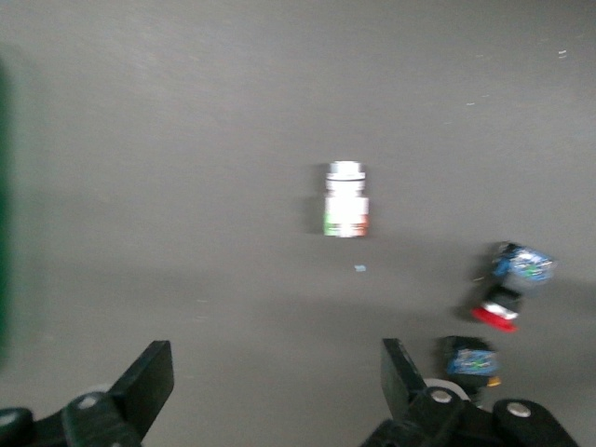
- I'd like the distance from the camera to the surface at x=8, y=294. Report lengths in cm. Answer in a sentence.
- The surface at x=8, y=294 appears at a camera distance of 35.4 centimeters.
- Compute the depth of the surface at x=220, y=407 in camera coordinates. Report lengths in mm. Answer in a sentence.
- Looking through the camera, the surface at x=220, y=407 is about 381 millimeters away.
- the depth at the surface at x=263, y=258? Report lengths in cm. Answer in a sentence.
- In camera coordinates, the surface at x=263, y=258 has a depth of 34.6 centimeters.
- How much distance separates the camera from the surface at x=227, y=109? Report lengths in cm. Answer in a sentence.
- The depth of the surface at x=227, y=109 is 31.6 centimeters.
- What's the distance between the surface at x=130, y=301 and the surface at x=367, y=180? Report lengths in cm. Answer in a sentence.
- The real-world distance between the surface at x=130, y=301 and the surface at x=367, y=180 is approximately 25.8 centimeters.
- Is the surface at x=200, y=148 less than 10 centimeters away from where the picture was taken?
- No
